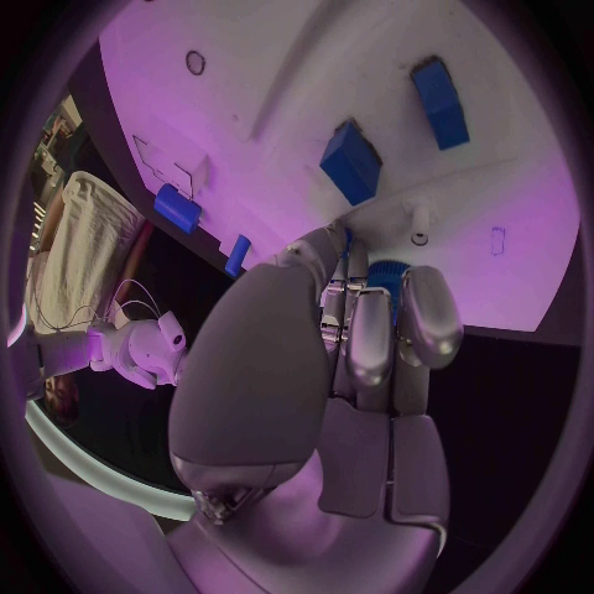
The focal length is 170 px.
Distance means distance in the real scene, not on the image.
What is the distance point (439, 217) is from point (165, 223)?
0.543 m

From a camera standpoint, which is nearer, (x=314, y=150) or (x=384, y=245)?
(x=314, y=150)

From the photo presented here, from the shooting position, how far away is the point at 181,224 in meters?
0.176

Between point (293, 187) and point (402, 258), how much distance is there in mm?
90

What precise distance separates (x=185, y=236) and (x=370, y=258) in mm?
464

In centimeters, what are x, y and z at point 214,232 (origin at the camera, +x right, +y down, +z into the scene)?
(-13.4, -8.2, 23.8)

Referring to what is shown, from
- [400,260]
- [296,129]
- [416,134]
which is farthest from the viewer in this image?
[400,260]

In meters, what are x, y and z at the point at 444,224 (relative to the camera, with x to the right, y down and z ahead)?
(0.082, -0.032, 0.069)

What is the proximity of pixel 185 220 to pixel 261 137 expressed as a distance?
15.6 cm

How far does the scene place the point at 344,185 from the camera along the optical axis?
0.192 ft

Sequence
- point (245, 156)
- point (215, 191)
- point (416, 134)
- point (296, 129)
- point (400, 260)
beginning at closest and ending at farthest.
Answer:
point (416, 134) < point (296, 129) < point (245, 156) < point (400, 260) < point (215, 191)

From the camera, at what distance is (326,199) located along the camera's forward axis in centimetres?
9.5

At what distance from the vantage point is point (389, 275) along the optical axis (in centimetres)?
12.2

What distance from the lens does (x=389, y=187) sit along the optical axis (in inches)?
2.59

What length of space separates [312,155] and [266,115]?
3.0 cm

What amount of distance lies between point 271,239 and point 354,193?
0.124 meters

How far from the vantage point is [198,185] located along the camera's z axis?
4.79 inches

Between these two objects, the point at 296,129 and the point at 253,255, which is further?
the point at 253,255

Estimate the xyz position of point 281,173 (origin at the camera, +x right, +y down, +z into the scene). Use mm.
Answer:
(-11, -62, 94)

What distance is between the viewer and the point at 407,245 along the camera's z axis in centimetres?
9.9

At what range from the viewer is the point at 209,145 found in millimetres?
94

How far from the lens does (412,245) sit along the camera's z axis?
0.318ft

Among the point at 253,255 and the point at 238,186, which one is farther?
the point at 253,255
